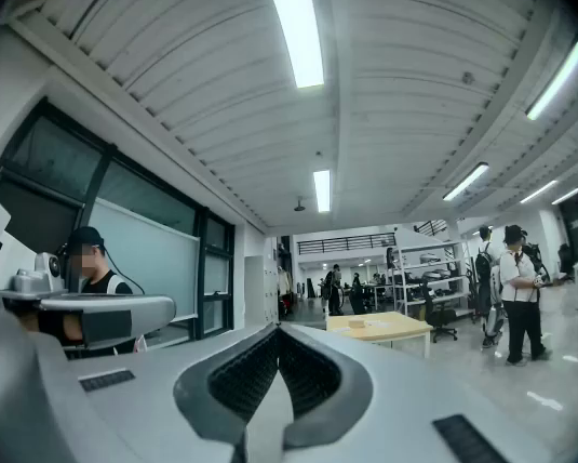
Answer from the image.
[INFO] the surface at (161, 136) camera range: 1.30 m
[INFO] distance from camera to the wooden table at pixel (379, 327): 1.36 m
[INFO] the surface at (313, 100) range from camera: 1.30 m
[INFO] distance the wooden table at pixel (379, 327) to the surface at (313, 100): 2.24 m
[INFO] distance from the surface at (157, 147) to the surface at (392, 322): 3.08 m
